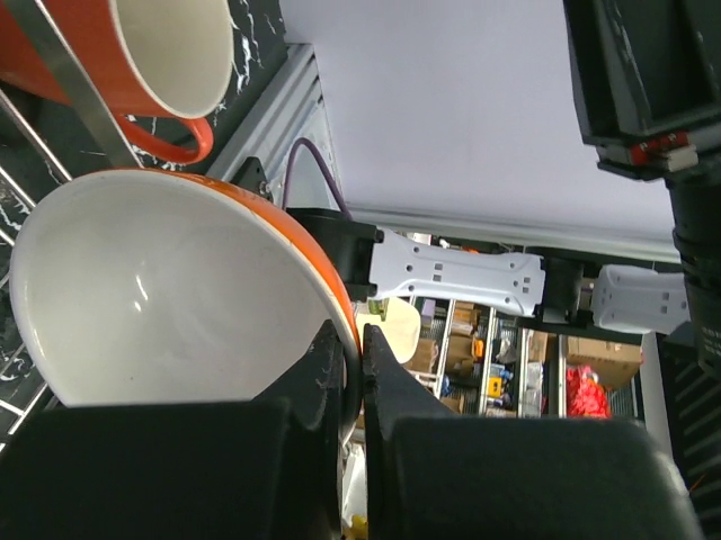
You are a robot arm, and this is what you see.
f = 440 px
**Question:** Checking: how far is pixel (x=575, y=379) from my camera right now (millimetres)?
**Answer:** 3569

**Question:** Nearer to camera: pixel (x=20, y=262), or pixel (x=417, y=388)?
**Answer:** pixel (x=417, y=388)

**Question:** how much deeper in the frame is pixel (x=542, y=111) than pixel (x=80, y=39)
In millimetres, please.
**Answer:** 390

